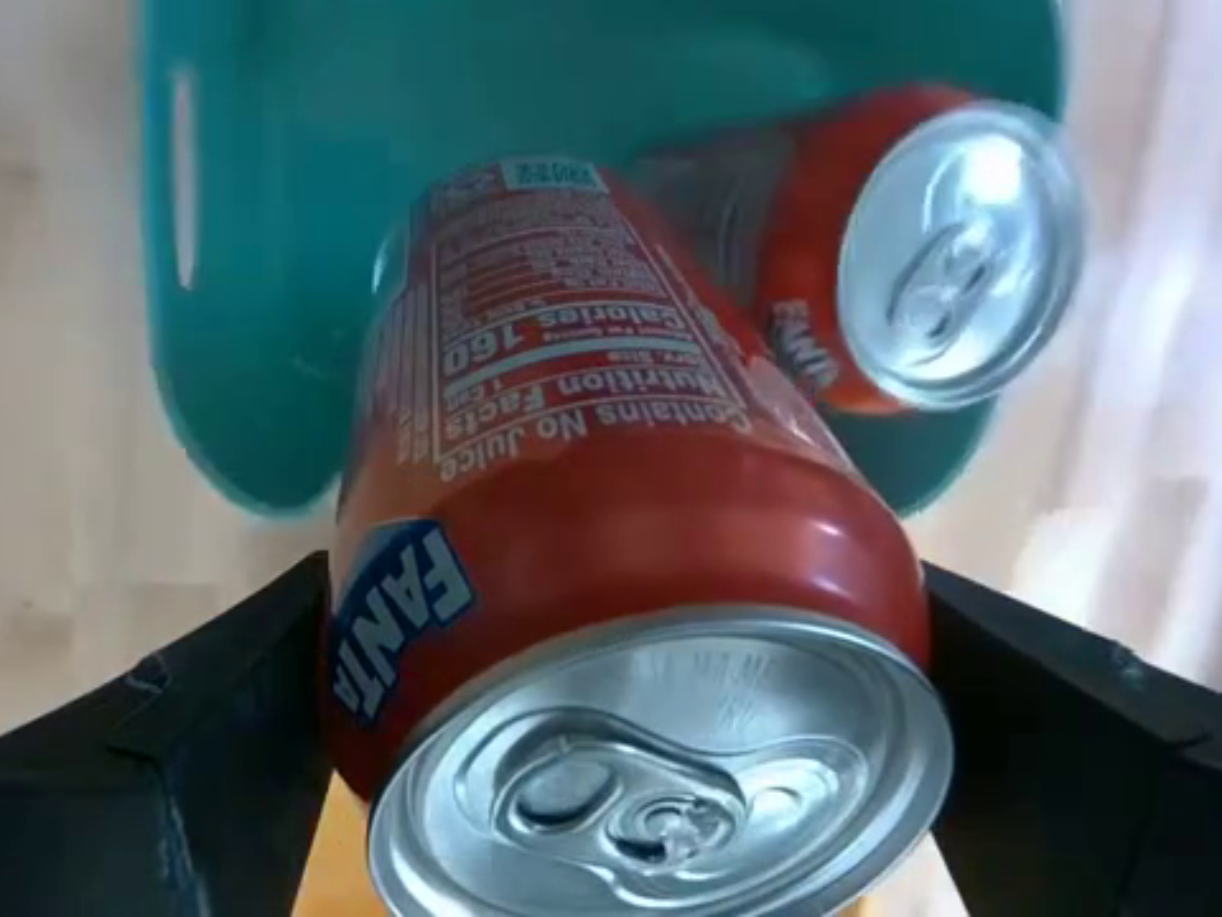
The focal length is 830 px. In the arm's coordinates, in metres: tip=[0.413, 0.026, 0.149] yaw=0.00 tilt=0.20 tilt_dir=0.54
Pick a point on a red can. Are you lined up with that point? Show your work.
Red can: pixel (635, 711)
Spot straight below the gripper: (630, 599)
Gap right in the image ≈ -0.009 m
Gap up in the image ≈ 0.005 m (as if seen from straight overhead; perspective puts the point's pixel below the landing spot)
Image right, in the arm's axes = (cos(yaw), sin(yaw)) = (cos(0.00), sin(0.00)) = (1.000, 0.000)
Image up, in the arm's axes = (-sin(yaw), cos(yaw)) = (0.000, 1.000)
Move = gap right × image right + gap up × image up = -0.009 × (1.000, 0.000) + 0.005 × (0.000, 1.000) = (-0.009, 0.005) m
Target = tip + move = (0.413, 0.026) + (-0.009, 0.005) = (0.404, 0.031) m
Distance to move = √((-0.009)² + 0.005²) = 0.010 m
Lined up (within 0.02 m)? 0.010 < 0.02, so yes
